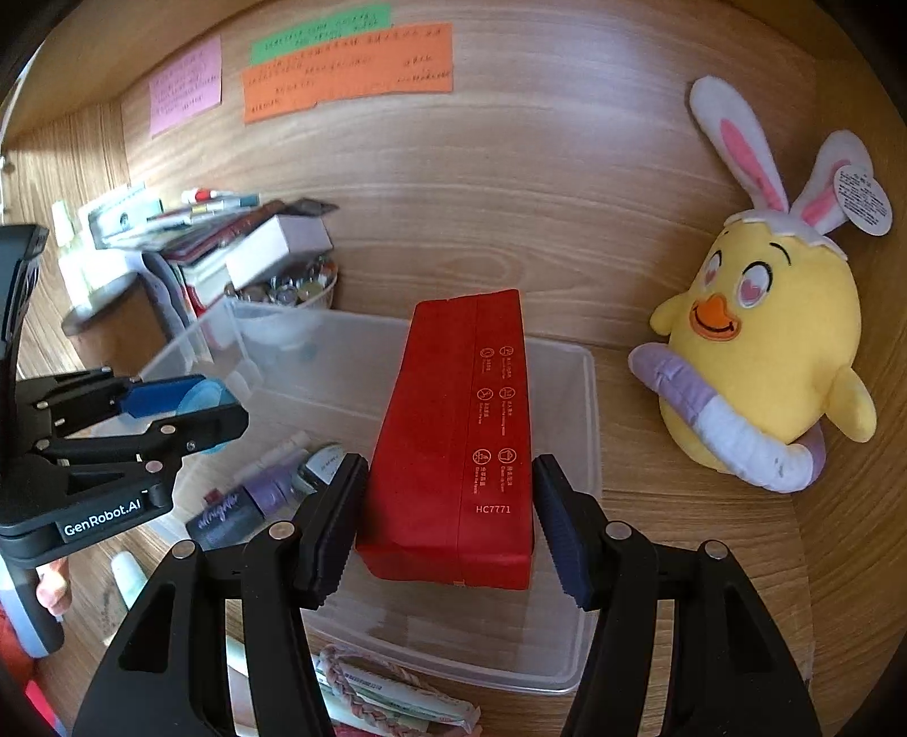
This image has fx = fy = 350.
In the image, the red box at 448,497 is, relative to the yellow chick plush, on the left.
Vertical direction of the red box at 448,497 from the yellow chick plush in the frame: down
